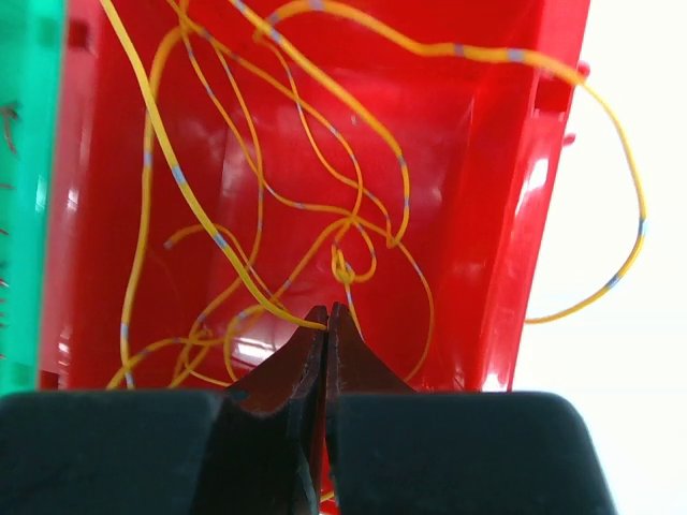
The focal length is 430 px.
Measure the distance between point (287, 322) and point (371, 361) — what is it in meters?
0.09

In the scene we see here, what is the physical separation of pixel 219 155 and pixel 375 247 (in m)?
0.07

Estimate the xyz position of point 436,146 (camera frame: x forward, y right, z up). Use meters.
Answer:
(0.167, 0.036, 0.045)

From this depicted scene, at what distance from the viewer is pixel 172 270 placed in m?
0.15

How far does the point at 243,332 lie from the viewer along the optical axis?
183 mm

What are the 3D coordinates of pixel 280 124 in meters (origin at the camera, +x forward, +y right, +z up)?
(0.174, -0.027, 0.056)

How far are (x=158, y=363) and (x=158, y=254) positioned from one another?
0.04 metres

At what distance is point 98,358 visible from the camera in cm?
12.2

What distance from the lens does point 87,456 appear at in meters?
0.03

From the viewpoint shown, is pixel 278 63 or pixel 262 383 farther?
pixel 278 63

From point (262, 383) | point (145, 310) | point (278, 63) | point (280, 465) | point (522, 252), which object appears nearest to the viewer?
point (280, 465)

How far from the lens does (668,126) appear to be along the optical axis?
16.4 cm

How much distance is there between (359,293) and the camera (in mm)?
176

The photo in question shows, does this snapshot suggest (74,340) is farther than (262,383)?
Yes

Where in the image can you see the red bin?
(473, 215)

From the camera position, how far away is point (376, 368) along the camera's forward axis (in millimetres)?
89

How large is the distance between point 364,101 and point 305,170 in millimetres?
36

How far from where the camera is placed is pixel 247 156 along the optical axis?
0.576 ft
